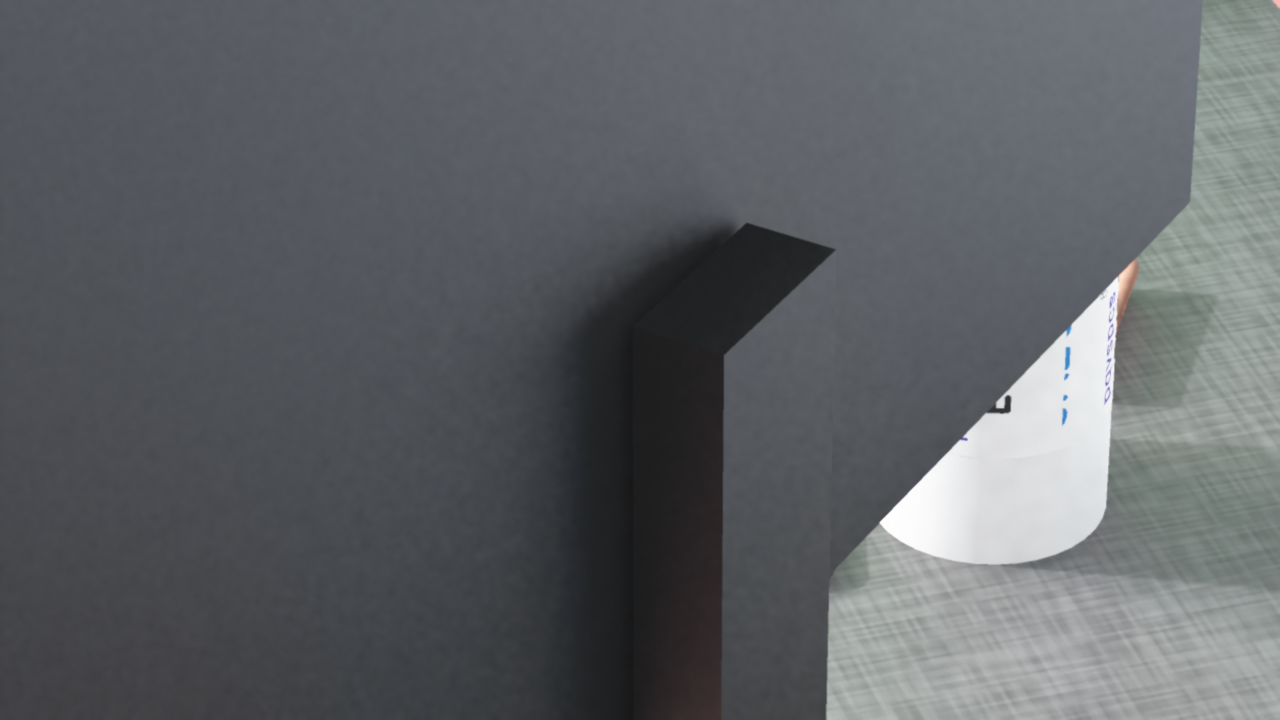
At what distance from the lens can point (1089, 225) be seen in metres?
1.483

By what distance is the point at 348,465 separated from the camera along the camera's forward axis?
1137 millimetres

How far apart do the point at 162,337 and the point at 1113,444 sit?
0.695 m

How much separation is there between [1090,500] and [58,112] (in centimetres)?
70.6

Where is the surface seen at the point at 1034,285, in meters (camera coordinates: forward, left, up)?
(1.459, -0.110, 0.021)

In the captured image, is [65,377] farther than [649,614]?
No

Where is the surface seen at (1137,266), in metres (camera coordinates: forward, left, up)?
(1.769, -0.168, 0.032)

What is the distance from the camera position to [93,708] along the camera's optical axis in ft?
3.509

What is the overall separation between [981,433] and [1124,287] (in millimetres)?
154

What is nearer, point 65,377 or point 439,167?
point 65,377

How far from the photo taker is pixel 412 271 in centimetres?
113.8

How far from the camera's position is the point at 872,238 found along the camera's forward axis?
1.351 meters

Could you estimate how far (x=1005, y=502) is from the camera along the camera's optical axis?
5.350ft

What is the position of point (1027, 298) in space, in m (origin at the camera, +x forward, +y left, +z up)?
(1.457, -0.108, 0.017)

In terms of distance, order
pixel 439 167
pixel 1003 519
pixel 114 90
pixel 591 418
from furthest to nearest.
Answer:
pixel 1003 519 > pixel 591 418 > pixel 439 167 > pixel 114 90

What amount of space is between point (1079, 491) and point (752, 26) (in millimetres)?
422

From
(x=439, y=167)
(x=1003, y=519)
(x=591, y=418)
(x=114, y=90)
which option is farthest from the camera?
(x=1003, y=519)

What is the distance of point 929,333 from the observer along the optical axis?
4.600 feet

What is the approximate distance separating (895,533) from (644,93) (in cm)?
46.5

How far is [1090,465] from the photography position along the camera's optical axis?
1.641 m

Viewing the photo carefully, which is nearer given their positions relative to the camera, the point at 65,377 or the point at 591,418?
the point at 65,377

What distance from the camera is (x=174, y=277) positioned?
105.1 cm

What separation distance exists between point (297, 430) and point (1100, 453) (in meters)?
0.576
